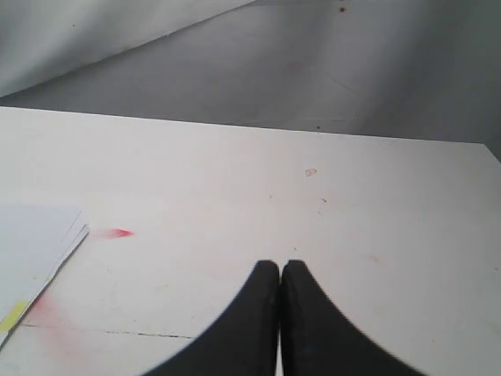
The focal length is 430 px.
- tool tip to the paper seen at x=35, y=237: 37 centimeters
